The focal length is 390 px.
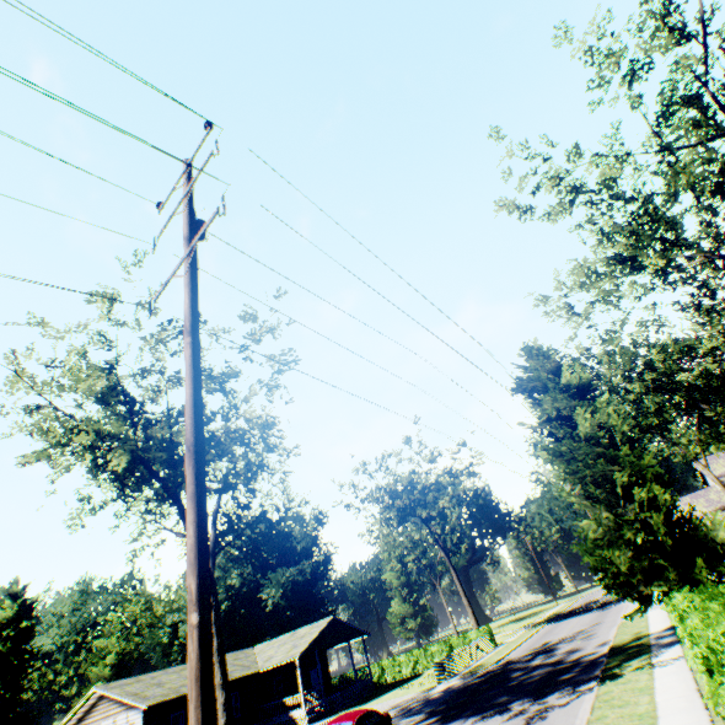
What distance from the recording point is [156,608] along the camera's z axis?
221ft

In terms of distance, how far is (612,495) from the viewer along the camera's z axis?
2049cm

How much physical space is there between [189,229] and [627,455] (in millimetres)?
22545

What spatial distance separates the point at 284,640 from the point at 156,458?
1097 inches

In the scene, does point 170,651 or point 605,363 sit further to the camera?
point 170,651

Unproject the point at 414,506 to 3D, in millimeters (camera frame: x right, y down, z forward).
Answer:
(6327, 17390, 47317)

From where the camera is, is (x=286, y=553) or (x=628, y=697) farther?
(x=286, y=553)

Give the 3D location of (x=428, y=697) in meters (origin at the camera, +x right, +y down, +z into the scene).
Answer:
(4.07, 20.63, 24.23)

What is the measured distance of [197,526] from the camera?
377cm

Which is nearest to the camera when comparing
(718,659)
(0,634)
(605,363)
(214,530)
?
(718,659)

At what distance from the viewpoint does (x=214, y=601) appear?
64.5ft

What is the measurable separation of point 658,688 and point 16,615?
71958 mm

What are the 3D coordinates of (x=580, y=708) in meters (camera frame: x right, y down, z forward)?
(7.25, 11.49, 12.96)

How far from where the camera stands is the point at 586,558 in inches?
780

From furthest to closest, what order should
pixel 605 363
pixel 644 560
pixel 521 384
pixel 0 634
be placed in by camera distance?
1. pixel 0 634
2. pixel 605 363
3. pixel 521 384
4. pixel 644 560

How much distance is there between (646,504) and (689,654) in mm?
15212

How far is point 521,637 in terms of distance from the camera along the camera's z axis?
38.3 m

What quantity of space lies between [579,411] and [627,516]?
5498mm

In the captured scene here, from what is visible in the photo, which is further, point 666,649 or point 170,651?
point 170,651

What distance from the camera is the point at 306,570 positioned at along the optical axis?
53.2 meters

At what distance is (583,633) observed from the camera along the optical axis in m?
28.0

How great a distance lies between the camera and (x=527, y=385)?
969 inches

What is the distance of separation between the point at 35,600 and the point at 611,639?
69.1 m
